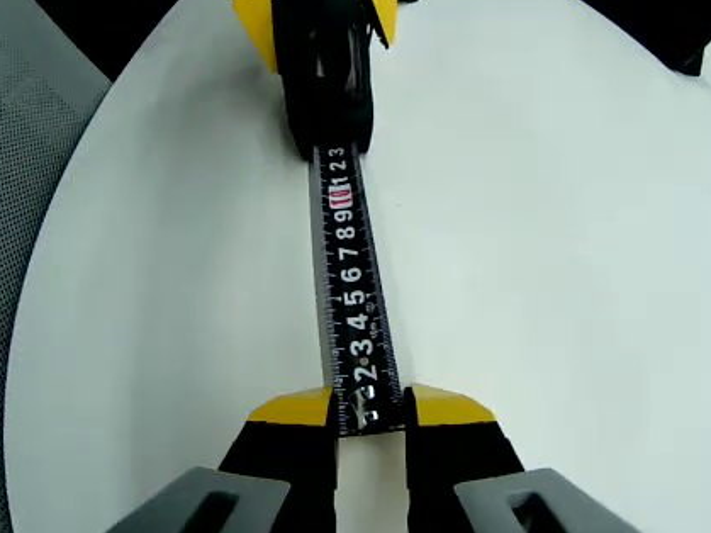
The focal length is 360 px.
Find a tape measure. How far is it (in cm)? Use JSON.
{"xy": [360, 364], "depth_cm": 12.1}
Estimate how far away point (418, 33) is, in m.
0.28
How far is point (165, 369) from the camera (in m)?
0.13
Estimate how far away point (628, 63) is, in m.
0.27
